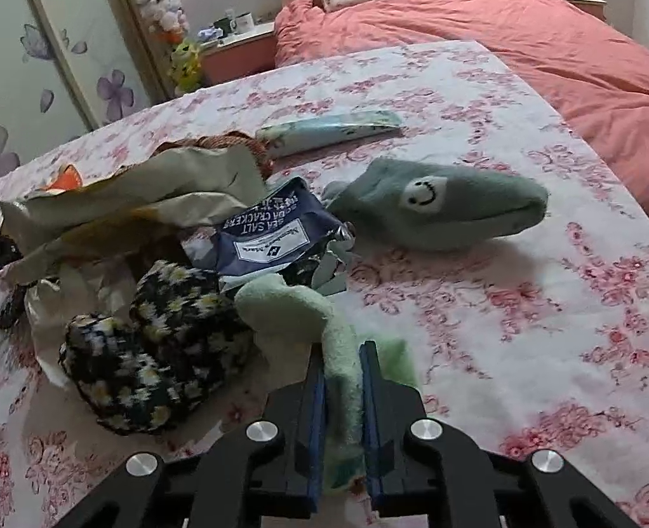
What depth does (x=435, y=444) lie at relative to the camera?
6.9cm

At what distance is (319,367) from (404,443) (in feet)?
0.12

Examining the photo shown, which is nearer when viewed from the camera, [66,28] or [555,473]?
[555,473]

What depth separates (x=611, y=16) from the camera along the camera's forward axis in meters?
1.82

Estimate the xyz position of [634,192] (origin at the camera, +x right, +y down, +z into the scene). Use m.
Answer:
(0.513, -0.117, 0.494)

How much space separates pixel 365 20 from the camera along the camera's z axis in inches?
55.14

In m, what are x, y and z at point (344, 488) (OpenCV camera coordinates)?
(0.006, 0.077, 0.119)

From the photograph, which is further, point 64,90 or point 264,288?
point 64,90

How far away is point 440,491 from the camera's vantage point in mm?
60

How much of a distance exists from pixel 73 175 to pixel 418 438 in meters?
0.34

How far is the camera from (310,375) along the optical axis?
9.9 centimetres

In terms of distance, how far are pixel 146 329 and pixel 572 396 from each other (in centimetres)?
16.4

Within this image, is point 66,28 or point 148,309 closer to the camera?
point 148,309

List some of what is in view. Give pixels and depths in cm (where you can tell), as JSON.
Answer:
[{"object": "pale green sock", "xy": [321, 328]}, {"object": "grey smiley sock", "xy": [441, 211], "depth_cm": 17.0}, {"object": "crumpled paper bag", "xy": [143, 201], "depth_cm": 15.5}, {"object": "daisy-print black sock", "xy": [162, 347], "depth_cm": 13.6}, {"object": "blue sea-salt cracker packet", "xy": [276, 233], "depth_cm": 16.3}, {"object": "floral bedspread", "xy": [568, 290], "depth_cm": 15.0}]

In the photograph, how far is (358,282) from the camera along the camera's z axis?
0.18m

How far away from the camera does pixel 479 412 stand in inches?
5.02

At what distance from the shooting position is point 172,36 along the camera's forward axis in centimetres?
177.0

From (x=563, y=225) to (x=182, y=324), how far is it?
184mm
